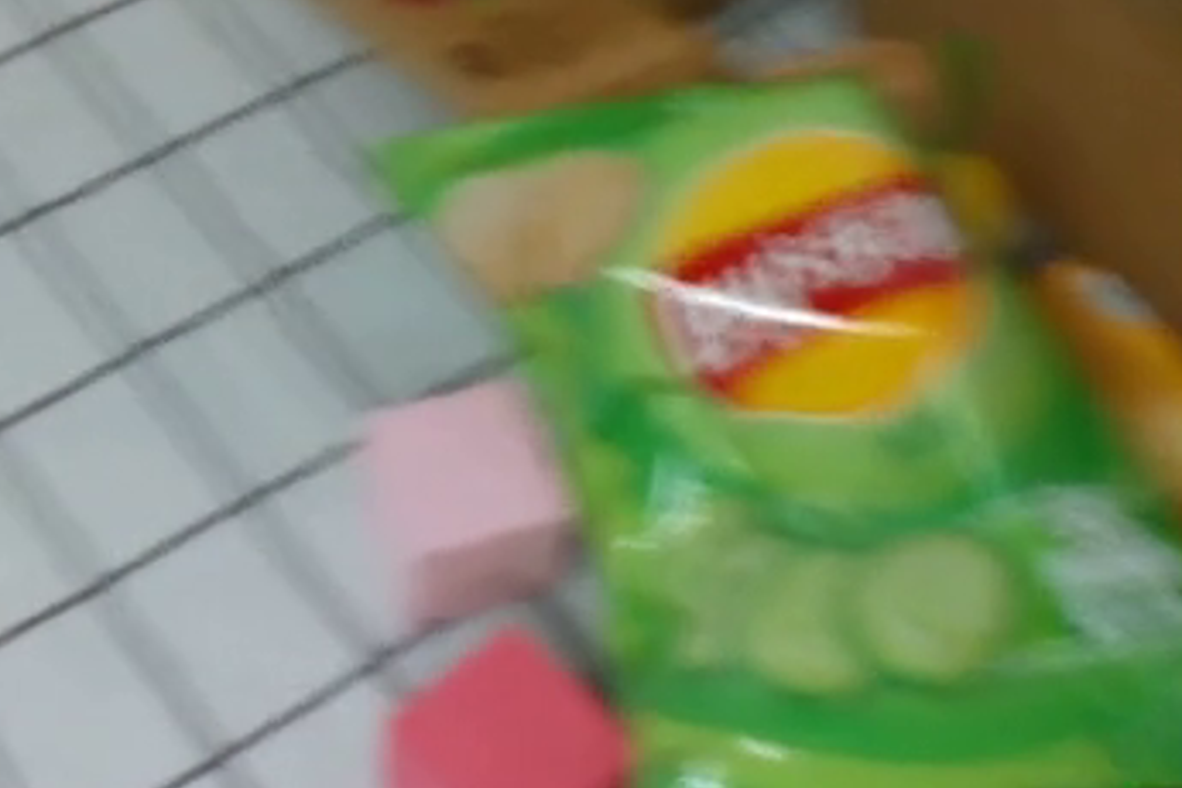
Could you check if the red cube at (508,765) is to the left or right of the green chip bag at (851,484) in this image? left
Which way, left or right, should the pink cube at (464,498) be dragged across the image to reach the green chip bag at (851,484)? right
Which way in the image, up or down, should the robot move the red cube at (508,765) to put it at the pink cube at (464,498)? up
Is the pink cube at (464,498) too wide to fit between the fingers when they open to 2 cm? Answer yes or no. Yes
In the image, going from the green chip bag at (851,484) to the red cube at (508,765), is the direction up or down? down
